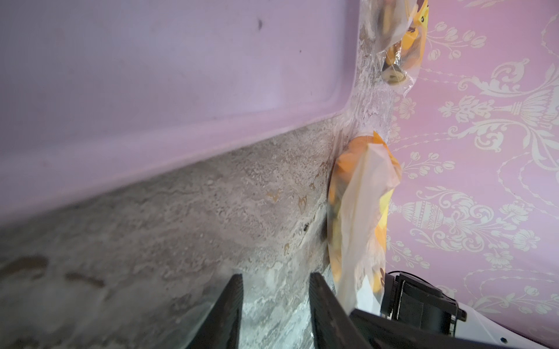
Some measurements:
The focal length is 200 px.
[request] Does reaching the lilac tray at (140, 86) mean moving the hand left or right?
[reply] Left.
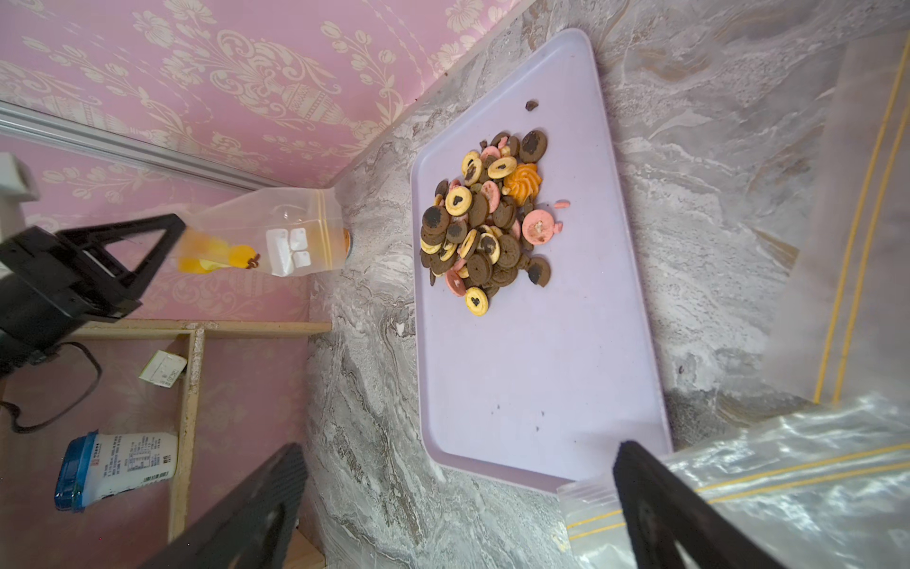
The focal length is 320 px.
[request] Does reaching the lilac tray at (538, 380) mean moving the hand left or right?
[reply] Right.
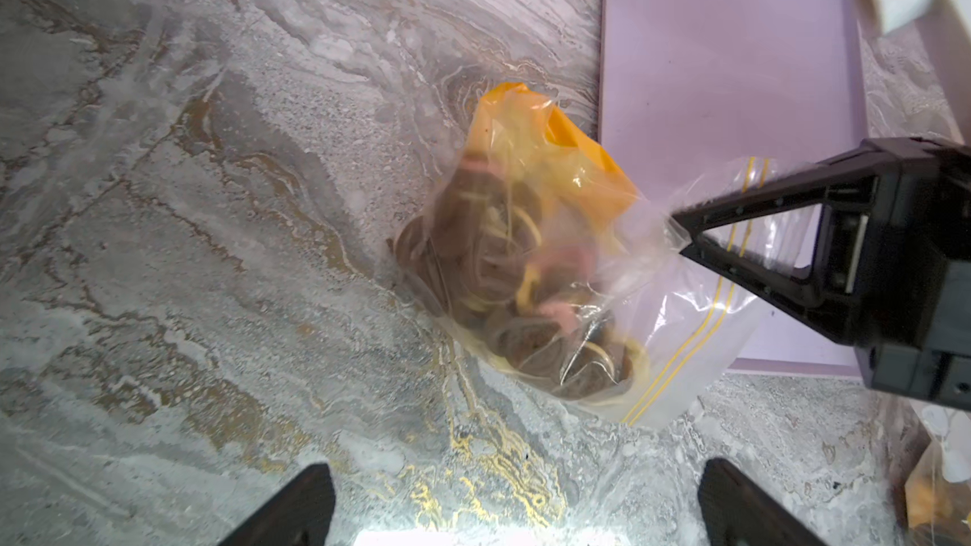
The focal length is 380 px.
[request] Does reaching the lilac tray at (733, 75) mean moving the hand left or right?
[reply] Right.
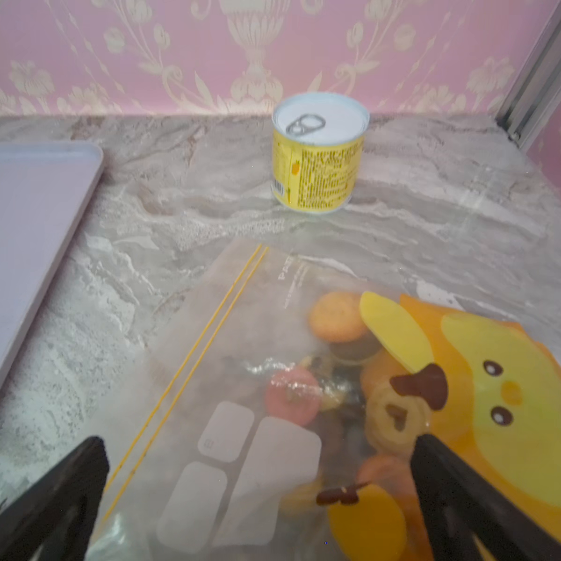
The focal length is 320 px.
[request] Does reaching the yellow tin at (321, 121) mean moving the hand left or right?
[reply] Right.
